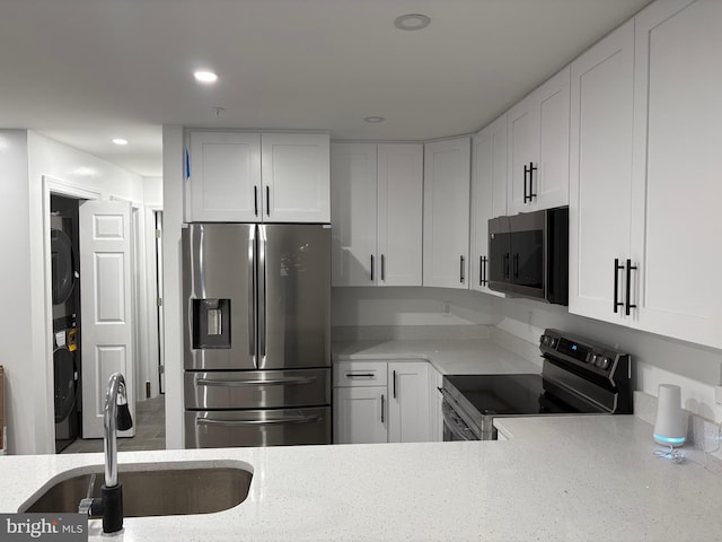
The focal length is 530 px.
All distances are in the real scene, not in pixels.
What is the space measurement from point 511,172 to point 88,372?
3.81m

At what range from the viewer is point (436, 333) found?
4.24 metres

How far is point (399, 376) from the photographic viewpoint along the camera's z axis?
355 centimetres

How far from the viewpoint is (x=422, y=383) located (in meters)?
3.55

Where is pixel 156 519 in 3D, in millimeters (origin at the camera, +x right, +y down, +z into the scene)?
(-514, 625, 1335)

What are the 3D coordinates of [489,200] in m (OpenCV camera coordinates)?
(0.78, -0.43, 3.26)

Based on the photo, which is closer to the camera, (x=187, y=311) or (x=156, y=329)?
(x=187, y=311)

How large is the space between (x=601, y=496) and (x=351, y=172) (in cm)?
282

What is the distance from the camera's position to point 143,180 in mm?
5602

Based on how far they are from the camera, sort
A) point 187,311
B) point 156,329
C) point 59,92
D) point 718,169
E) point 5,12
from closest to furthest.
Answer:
point 718,169, point 5,12, point 59,92, point 187,311, point 156,329

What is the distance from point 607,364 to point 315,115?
203 centimetres

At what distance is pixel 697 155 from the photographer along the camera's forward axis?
57.9 inches

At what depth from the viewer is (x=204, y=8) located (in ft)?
5.66

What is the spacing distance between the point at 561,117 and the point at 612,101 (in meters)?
0.41

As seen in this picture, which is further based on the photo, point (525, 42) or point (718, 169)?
point (525, 42)

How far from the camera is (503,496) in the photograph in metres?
1.42

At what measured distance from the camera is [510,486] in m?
1.49

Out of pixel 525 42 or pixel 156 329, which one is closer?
pixel 525 42

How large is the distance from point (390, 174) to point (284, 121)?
3.06 ft

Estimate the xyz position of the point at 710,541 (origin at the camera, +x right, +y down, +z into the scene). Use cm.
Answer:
(80, 62, 122)

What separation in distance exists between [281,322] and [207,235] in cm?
70

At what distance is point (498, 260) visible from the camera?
9.36 feet

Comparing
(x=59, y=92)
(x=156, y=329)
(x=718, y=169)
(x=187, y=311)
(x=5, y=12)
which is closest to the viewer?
(x=718, y=169)
